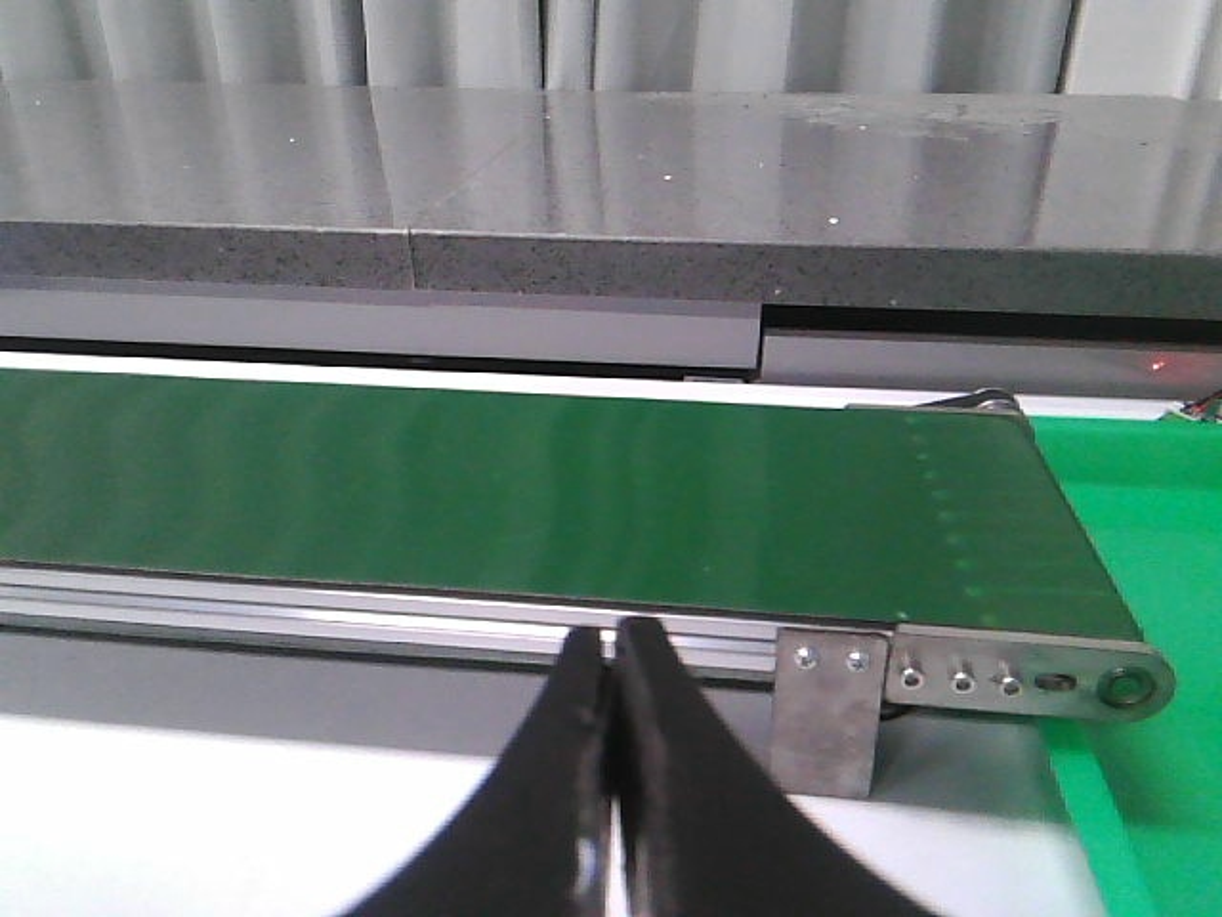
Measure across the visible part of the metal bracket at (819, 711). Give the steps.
Real size ≈ 3.3 cm
Edge pixels: (774, 708), (878, 715)
Apparent size = √((878 − 774)² + (715 − 708)²) = 104 px
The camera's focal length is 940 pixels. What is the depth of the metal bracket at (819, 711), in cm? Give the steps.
Distance from the camera = focal length × real size ÷ apparent size = 940 × 3.3 ÷ 104 = 29.8 cm
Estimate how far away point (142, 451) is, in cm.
39.3
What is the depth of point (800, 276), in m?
0.566
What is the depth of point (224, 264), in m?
0.616
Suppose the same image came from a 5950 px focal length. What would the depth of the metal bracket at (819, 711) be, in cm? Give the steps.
Distance from the camera = focal length × real size ÷ apparent size = 5950 × 3.3 ÷ 104 = 188.8 cm
